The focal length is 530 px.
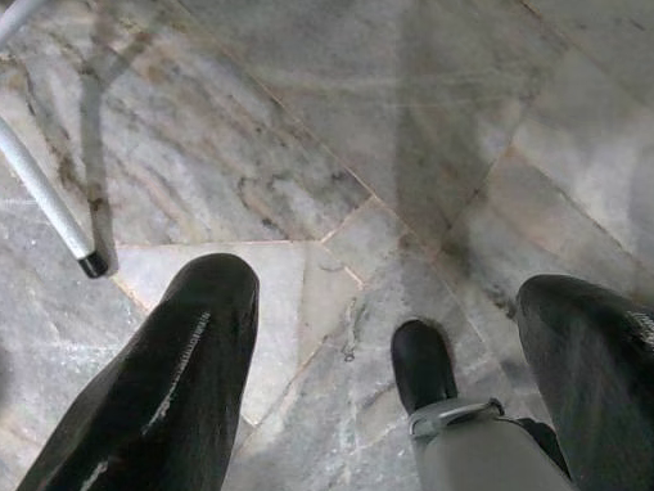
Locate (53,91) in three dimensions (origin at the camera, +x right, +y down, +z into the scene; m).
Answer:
(-0.348, -0.196, 0.693)

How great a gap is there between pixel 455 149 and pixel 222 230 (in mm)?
306

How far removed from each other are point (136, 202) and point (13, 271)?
179 millimetres

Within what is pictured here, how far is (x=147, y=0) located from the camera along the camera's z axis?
2.257 ft

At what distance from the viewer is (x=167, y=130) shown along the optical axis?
2.216ft

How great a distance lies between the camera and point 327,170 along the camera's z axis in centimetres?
65.4

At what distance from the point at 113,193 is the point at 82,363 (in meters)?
0.21

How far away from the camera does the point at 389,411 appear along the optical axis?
24.85 inches

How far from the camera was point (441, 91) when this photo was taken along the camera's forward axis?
64.8cm

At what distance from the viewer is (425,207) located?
643 millimetres

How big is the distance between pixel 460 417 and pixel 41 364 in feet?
1.80

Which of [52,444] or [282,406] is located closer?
[52,444]

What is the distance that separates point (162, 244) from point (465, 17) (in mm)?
474

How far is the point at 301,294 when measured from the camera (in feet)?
2.13

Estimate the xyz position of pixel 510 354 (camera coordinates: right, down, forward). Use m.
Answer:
(0.225, 0.133, 0.625)

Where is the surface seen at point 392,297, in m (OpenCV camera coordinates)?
(0.081, 0.064, 0.641)

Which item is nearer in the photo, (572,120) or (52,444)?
(52,444)

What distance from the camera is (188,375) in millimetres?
65

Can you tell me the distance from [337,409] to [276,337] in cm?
11.5

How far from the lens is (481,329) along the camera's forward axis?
2.066 feet
